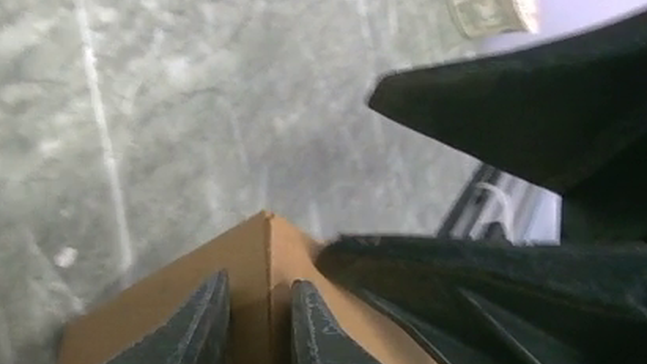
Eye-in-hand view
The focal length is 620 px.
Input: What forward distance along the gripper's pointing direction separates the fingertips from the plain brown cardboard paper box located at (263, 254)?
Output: Approx. 0.8 cm.
